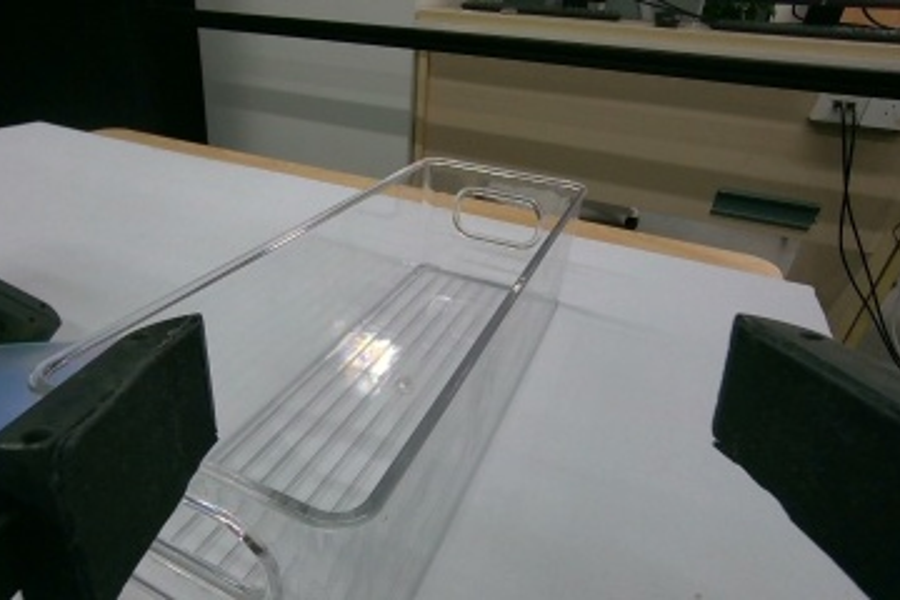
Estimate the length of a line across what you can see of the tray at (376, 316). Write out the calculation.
Real span ≈ 12.8 cm
Edges: (273, 238), (436, 547)
Span in pixels = √((436 - 273)² + (547 - 238)²) = 349 px
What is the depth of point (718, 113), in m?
1.223
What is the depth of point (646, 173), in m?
1.352
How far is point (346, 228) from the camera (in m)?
0.261
